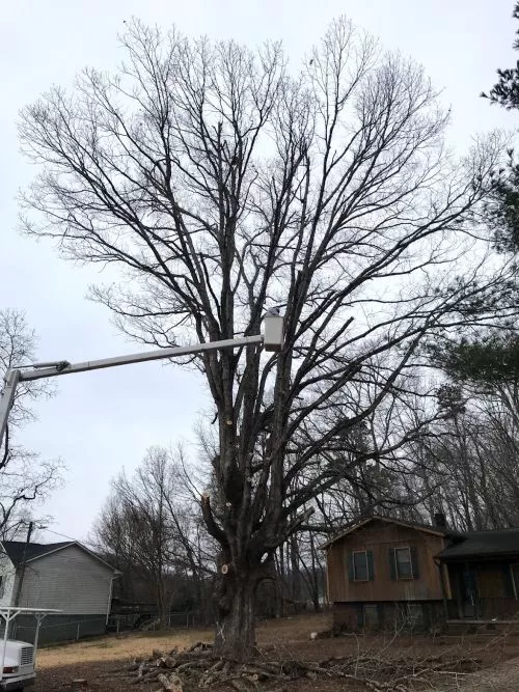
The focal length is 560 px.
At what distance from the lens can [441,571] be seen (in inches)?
971

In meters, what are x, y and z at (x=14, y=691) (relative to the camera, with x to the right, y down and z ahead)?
(-4.96, 6.98, 11.38)

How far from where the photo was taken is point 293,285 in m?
14.4

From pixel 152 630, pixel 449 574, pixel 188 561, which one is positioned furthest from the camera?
pixel 188 561

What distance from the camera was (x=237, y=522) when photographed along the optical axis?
42.4 feet

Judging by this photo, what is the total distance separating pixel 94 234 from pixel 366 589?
20986 millimetres

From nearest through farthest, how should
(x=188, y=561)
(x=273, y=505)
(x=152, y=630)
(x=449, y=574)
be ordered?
(x=273, y=505), (x=449, y=574), (x=152, y=630), (x=188, y=561)

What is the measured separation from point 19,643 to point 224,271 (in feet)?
31.9

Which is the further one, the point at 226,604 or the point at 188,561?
the point at 188,561

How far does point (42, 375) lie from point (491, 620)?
70.6ft

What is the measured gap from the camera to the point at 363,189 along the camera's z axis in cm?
1594

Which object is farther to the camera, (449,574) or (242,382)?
(449,574)

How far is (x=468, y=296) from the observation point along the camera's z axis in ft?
45.3

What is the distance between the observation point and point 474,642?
19.7 metres

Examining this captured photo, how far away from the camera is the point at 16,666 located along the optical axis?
1123 cm

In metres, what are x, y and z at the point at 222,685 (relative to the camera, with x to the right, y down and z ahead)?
(-0.72, 6.62, 10.98)

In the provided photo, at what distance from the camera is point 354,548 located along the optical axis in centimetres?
2809

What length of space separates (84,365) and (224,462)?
5.87m

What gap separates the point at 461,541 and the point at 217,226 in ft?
64.7

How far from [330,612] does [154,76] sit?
129 feet

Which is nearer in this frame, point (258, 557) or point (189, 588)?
point (258, 557)

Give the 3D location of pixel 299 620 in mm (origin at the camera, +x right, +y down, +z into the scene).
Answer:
(2686, 18485, 37875)

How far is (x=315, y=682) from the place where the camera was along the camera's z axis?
11500 millimetres
